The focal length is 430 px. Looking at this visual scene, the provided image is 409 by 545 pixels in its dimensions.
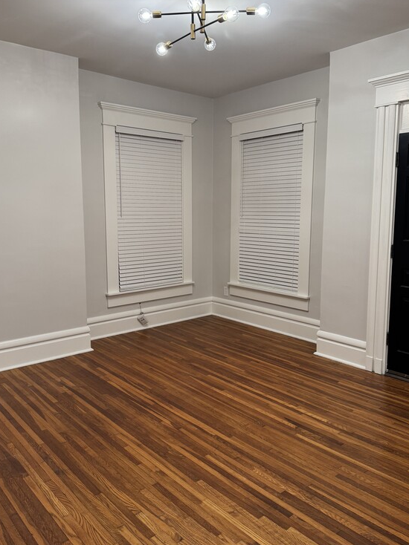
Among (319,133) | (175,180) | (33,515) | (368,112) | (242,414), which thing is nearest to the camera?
(33,515)

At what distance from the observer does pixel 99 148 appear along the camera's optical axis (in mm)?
4775

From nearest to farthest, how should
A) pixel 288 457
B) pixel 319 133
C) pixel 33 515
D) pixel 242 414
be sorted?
pixel 33 515 < pixel 288 457 < pixel 242 414 < pixel 319 133

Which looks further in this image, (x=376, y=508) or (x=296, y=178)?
(x=296, y=178)

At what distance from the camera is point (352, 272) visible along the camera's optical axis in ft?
13.4

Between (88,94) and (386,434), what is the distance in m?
4.28

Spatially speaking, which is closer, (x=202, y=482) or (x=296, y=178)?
(x=202, y=482)

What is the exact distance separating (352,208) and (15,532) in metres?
3.52

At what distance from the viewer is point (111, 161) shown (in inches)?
192

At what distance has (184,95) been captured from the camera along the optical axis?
5.51 m

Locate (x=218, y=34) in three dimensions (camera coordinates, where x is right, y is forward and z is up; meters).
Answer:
(0.12, 3.56, 2.00)

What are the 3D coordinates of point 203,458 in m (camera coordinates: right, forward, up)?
(-0.01, 2.59, -1.12)

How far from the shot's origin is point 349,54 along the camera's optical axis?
3887mm

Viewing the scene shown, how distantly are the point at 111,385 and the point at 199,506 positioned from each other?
1.68 meters

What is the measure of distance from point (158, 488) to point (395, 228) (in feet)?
9.33

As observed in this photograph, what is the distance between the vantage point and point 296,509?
2153 mm

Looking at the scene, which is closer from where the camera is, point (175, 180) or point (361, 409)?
point (361, 409)

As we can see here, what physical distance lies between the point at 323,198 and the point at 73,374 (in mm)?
3095

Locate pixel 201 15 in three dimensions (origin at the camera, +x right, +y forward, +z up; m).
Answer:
(-0.02, 2.63, 1.60)

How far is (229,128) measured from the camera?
5.64 meters

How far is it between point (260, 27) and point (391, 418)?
3.18 meters

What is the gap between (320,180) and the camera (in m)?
4.65

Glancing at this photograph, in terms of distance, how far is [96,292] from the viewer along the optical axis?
491 cm
